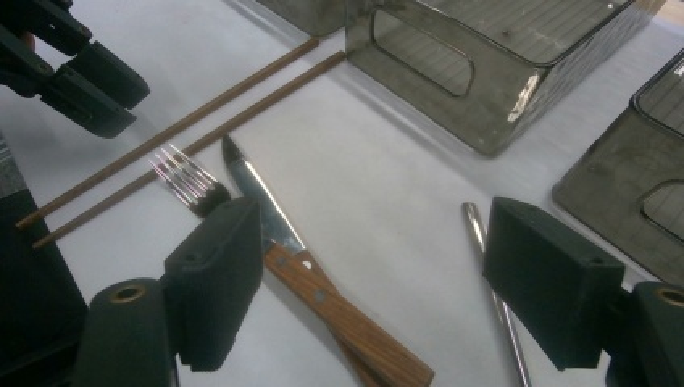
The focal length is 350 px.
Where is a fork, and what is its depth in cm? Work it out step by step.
Location: (200, 191)
Endpoints: (175, 194), (201, 168)
Span in pixels = √((201 - 175)² + (194 - 168)²) = 37 px
Real span ≈ 2.4 cm
Depth = focal length × real span / span in pixels = 350 × 2.4 / 37 = 22.7 cm
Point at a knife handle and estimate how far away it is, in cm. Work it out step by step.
Location: (397, 366)
Endpoints: (335, 333), (356, 308)
Span in pixels = √((356 - 335)² + (333 - 308)²) = 33 px
Real span ≈ 1.4 cm
Depth = focal length × real span / span in pixels = 350 × 1.4 / 33 = 14.8 cm
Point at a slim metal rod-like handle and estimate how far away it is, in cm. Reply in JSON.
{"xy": [478, 231], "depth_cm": 20.8}
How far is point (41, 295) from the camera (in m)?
0.190
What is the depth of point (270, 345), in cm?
17.5
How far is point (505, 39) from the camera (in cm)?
30.8
